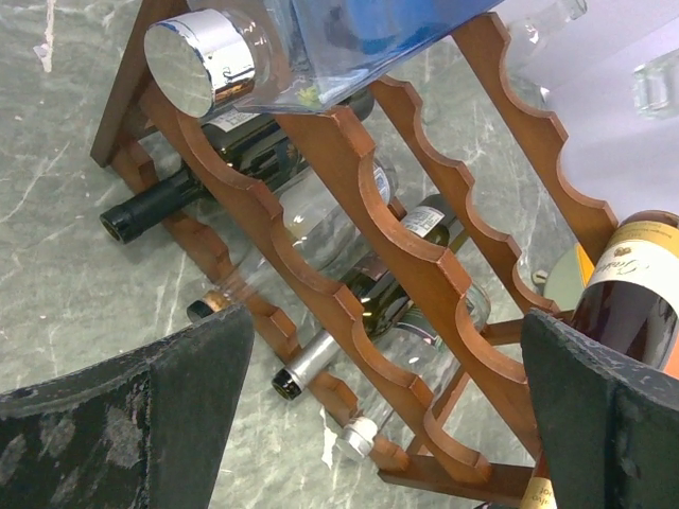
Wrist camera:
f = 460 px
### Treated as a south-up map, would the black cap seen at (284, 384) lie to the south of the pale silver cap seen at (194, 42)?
no

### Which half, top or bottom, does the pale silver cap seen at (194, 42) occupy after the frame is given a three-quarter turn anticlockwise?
top

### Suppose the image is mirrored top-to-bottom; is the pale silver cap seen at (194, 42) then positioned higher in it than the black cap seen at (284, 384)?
no

